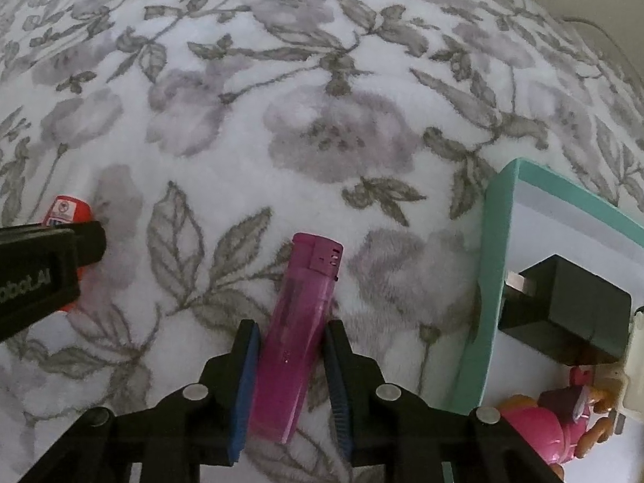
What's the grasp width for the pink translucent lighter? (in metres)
0.019

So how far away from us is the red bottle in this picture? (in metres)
0.127

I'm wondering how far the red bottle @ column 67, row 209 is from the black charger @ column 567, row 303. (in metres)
0.208

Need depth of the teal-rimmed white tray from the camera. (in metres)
0.114

